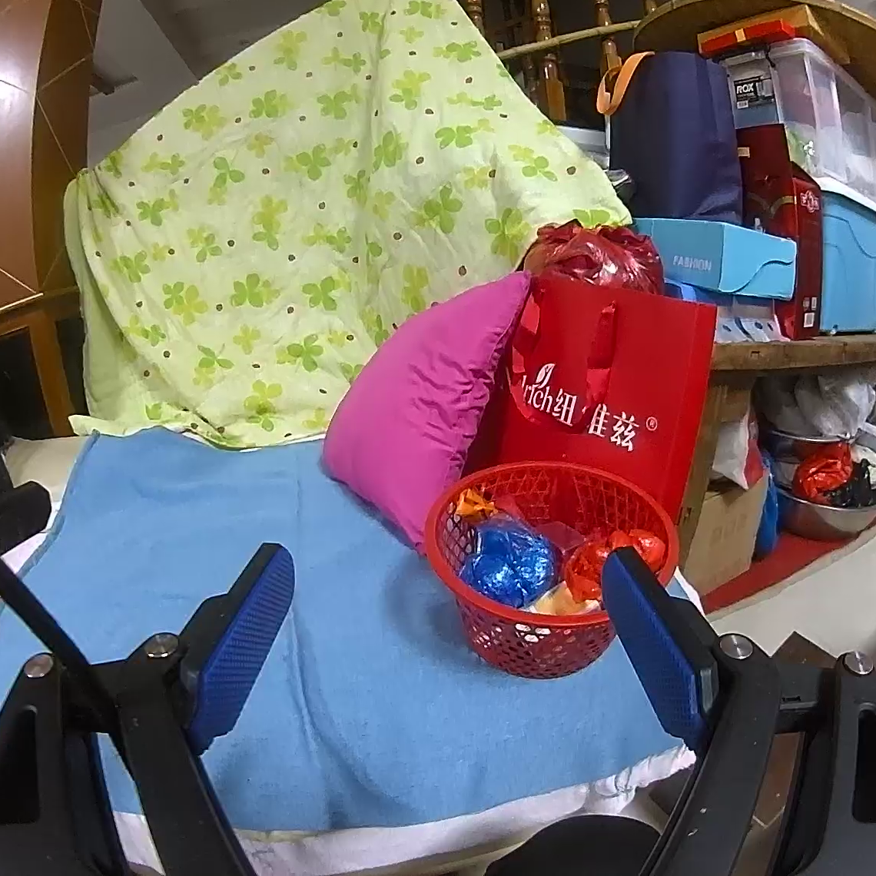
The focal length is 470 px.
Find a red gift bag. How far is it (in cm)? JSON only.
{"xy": [604, 374], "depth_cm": 51.0}
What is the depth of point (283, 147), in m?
1.104
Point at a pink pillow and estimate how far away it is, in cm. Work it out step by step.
Pixel: (403, 426)
Opposite edges: (365, 500), (488, 284)
Size in pixels = √((488 - 365)² + (500 - 284)²) = 249 px
Physical size ≈ 35.6 cm
Distance from the camera = focal length · physical size / size in pixels = 470 · 35.6 / 249 = 67.2 cm
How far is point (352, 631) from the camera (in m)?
0.480
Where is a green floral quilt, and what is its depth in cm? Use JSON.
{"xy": [412, 204], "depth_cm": 95.1}
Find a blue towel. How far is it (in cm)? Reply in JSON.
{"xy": [373, 718], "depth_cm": 37.8}
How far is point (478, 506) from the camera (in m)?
0.468
